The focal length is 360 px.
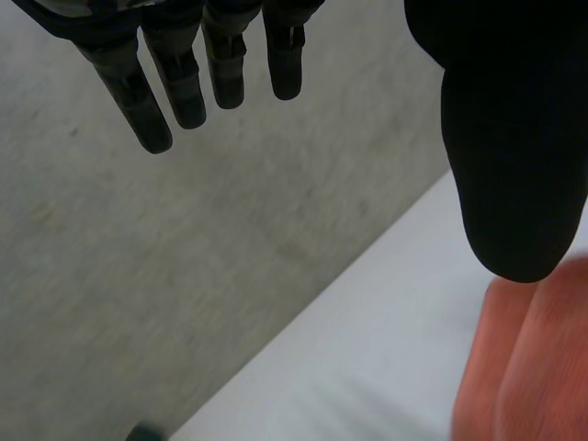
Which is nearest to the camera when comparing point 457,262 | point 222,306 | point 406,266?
point 457,262

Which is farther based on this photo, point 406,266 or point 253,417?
point 406,266

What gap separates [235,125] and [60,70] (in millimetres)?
295

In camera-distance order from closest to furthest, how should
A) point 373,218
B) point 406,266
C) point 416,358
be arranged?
1. point 416,358
2. point 406,266
3. point 373,218

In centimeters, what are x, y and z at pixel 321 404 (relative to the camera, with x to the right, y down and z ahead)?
(2.9, 20.3, 40.1)

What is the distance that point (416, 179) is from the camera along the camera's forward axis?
0.81 m

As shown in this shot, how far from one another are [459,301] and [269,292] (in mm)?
365

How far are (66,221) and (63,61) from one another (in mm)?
265

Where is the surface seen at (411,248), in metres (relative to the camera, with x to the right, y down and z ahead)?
(0.193, 0.041, 0.599)

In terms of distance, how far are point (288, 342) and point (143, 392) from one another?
25.1 centimetres

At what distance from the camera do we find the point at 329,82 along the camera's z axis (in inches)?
29.51

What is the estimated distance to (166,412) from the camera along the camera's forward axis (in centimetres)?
59.9

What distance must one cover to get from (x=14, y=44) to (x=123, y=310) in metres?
0.46

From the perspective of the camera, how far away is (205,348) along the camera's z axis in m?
0.63

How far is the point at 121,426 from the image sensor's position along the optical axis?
576 millimetres

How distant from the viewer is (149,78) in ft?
2.06

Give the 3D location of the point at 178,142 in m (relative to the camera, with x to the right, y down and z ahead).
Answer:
(-0.206, -0.144, 0.639)

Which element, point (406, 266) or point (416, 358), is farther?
point (406, 266)

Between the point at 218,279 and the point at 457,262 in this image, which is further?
the point at 218,279

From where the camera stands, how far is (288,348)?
582 millimetres

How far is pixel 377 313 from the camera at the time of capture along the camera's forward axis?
1.605ft

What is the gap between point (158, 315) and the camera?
0.61 metres

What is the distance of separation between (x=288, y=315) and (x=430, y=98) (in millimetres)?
591
